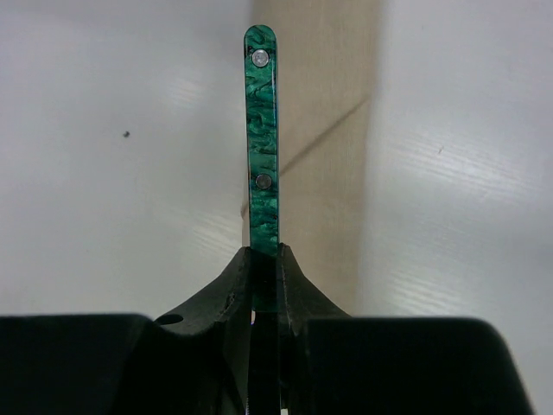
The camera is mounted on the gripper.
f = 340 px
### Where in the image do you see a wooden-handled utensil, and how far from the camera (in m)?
not visible

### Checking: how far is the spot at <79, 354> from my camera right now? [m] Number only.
0.032

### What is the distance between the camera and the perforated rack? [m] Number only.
perforated rack not visible

